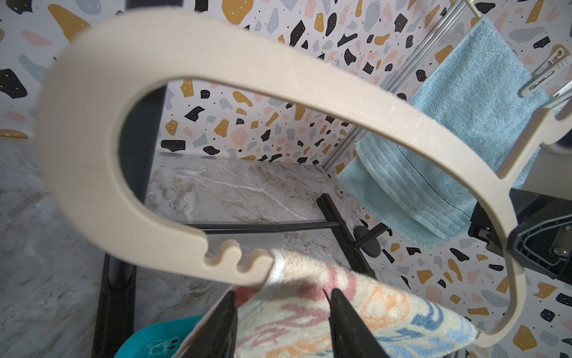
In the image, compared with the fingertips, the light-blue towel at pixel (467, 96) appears higher.
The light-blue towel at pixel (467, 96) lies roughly 0.44 m from the fingertips.
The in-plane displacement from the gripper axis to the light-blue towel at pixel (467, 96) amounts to 0.31 m right and 0.06 m up.
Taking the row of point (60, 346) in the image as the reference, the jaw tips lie above it.
